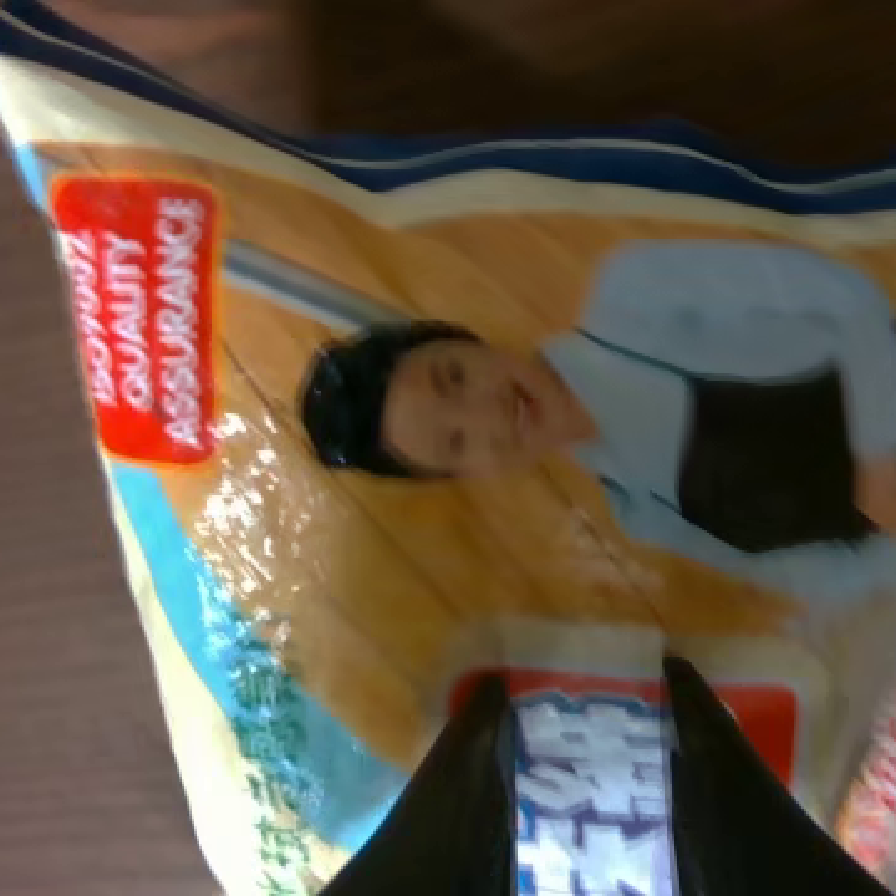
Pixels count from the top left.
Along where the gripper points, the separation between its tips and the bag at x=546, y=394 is 1.1 centimeters.
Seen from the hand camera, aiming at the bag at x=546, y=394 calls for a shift up.
